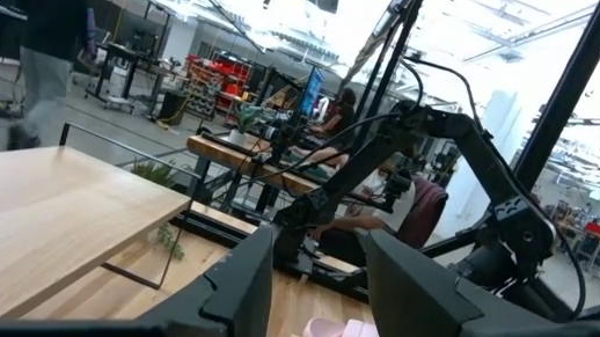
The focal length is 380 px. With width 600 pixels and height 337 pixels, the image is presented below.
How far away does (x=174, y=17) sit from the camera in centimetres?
505.1

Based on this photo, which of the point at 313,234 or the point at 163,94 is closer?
the point at 313,234

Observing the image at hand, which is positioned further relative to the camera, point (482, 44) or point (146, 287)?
point (482, 44)

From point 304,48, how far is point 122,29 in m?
2.392

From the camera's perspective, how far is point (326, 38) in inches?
198.20

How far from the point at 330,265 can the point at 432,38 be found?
15.365 ft

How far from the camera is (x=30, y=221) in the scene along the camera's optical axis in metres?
0.308

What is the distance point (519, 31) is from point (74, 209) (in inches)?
203.91

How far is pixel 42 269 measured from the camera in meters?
0.258

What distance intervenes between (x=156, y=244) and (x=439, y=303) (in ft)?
2.208

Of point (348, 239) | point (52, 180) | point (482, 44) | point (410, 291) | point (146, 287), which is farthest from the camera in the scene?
point (482, 44)

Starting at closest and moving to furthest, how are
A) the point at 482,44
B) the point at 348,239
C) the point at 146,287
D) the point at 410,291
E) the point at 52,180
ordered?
the point at 410,291
the point at 52,180
the point at 146,287
the point at 348,239
the point at 482,44

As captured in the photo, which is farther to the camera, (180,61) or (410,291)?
(180,61)

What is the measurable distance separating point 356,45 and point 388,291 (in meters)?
5.272

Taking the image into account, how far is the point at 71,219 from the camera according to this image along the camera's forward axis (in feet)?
1.113

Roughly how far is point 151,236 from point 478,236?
621 mm

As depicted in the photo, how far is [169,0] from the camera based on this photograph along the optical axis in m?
4.977

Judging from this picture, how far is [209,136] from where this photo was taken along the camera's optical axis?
1.965 metres

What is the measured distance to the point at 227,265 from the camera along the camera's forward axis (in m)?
0.079

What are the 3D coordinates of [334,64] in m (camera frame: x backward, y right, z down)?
(-5.103, 0.456, -1.392)

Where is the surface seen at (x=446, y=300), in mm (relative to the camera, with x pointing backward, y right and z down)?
(-65, 26, 23)

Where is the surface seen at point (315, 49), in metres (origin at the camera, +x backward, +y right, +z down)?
(-5.089, 0.207, -1.590)

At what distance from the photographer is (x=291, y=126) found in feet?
6.056
